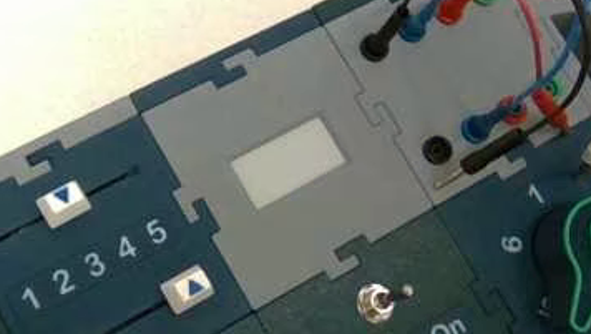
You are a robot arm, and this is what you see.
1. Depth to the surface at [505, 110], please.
13.7 in
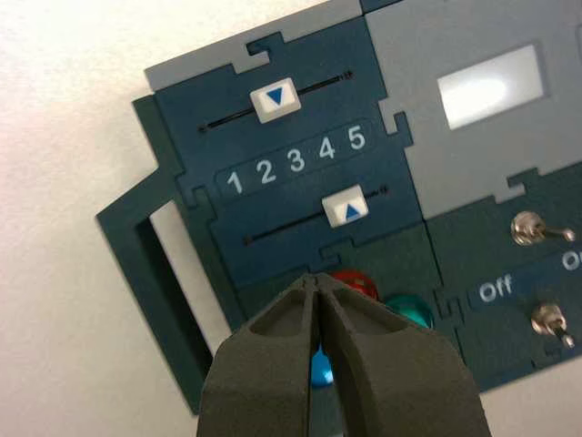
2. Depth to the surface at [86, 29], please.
9.6 in
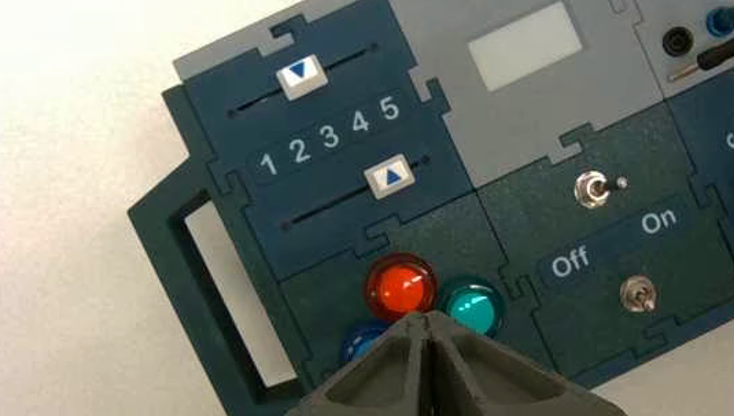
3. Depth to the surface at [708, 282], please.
10.8 in
